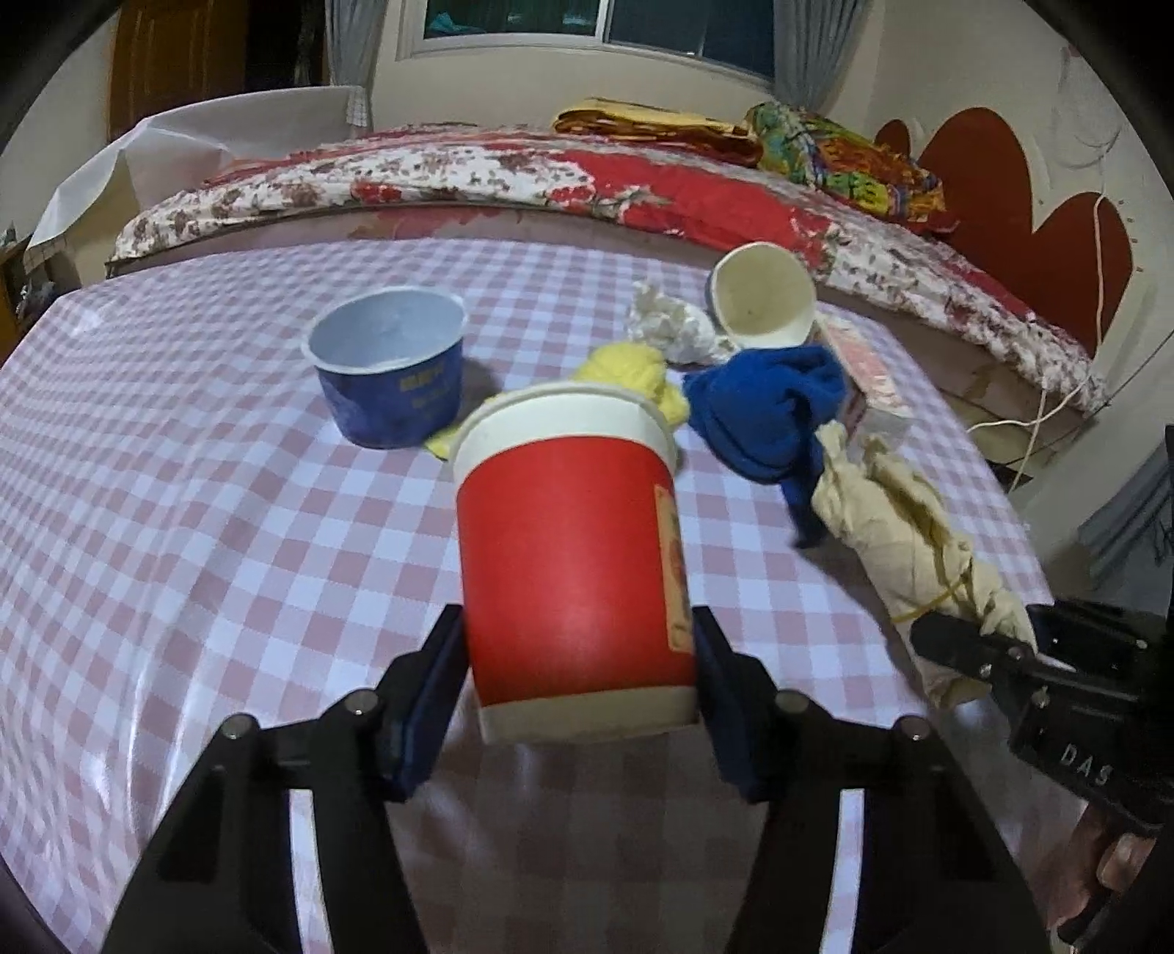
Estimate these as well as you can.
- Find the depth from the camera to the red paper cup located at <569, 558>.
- 3.6 inches
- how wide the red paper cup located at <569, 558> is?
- 2.1 inches
